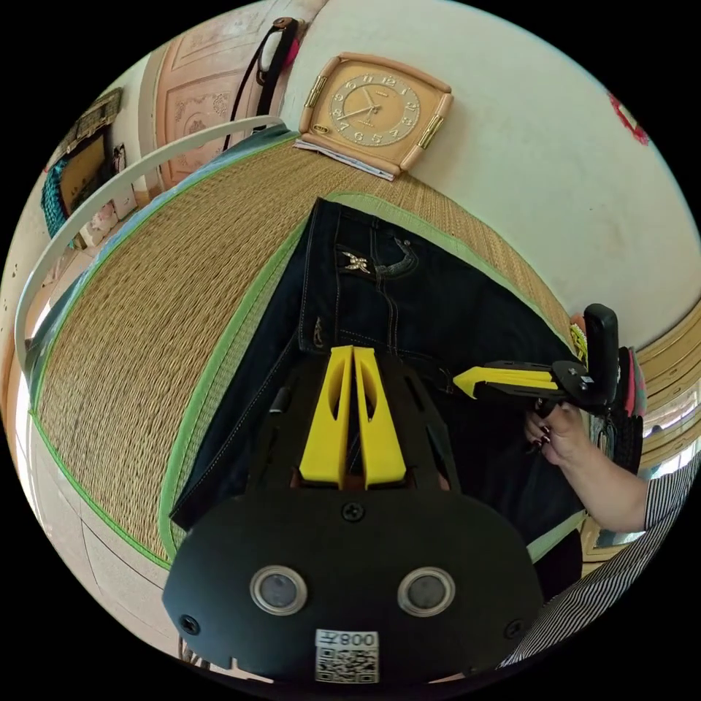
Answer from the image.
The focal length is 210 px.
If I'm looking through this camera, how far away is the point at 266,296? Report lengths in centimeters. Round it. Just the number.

23

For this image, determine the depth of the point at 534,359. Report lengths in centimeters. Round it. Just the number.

38

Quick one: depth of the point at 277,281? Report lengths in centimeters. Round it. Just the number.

24

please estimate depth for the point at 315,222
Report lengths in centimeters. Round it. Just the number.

26

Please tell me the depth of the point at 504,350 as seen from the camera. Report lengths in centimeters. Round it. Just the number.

34

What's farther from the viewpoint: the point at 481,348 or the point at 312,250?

point at 481,348

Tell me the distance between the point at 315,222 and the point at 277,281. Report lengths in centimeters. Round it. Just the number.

11

